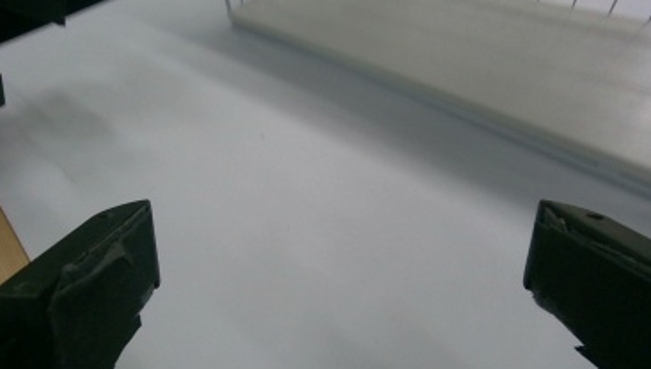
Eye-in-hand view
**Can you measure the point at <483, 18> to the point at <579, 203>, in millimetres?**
It's about 178 mm.

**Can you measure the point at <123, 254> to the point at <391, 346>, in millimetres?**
It's about 129 mm.

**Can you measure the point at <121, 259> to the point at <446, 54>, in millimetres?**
It's about 271 mm.

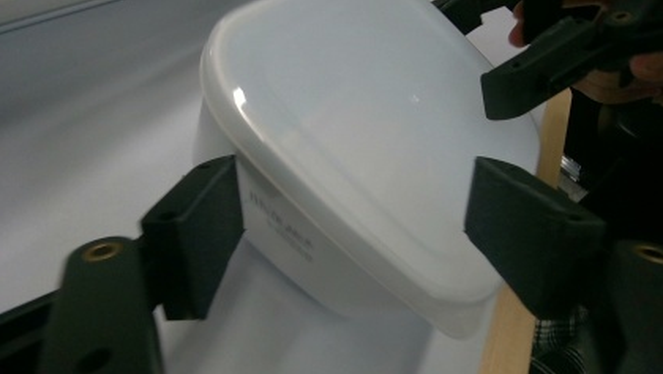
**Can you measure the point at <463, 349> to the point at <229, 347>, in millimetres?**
It's about 107 mm.

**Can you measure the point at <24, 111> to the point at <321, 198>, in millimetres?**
It's about 123 mm.

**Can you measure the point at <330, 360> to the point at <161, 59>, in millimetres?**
It's about 159 mm.

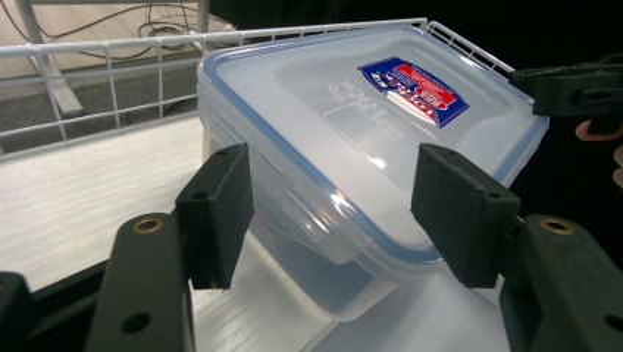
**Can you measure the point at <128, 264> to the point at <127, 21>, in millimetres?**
It's about 2145 mm.

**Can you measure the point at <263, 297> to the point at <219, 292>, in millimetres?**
It's about 45 mm.

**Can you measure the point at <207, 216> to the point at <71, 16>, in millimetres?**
It's about 2131 mm.

